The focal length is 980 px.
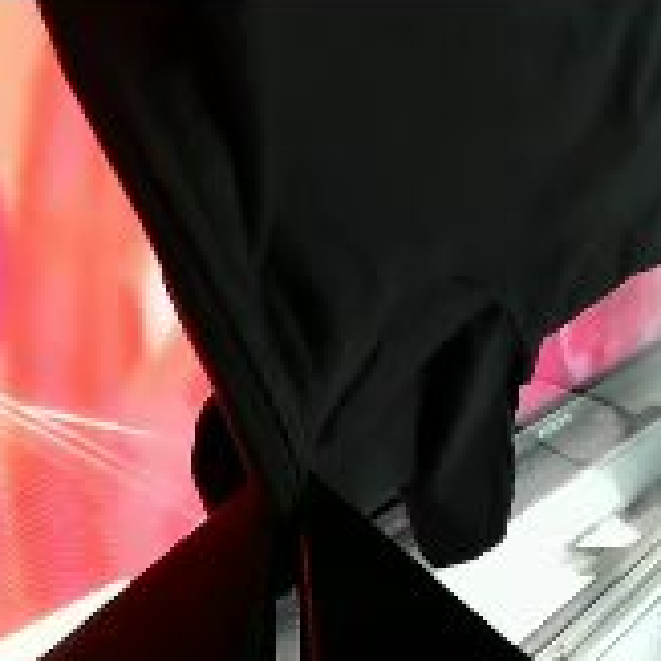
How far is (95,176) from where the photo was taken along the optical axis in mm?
242

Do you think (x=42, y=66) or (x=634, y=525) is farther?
(x=634, y=525)

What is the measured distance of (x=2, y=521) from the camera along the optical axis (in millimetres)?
248

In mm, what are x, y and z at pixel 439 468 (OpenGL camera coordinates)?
(41, -52, -365)

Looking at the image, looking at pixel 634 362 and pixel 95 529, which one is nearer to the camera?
pixel 95 529

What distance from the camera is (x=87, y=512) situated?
269mm

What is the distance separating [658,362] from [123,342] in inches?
14.18

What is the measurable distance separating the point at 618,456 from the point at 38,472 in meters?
0.339

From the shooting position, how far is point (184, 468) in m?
0.293

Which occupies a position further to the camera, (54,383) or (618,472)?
(618,472)

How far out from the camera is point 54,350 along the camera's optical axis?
247 mm

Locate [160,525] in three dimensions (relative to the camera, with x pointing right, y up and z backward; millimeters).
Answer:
(-51, -59, -290)

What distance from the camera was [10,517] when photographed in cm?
25.0

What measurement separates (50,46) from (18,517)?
0.393 ft

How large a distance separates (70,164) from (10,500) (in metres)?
0.088

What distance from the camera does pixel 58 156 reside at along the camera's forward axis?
234mm

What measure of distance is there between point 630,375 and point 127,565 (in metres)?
0.322

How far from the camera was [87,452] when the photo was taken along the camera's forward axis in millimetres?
263

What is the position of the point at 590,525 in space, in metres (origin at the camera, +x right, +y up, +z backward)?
(0.131, -0.099, -0.498)

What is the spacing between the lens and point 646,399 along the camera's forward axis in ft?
1.742

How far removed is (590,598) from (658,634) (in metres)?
0.108
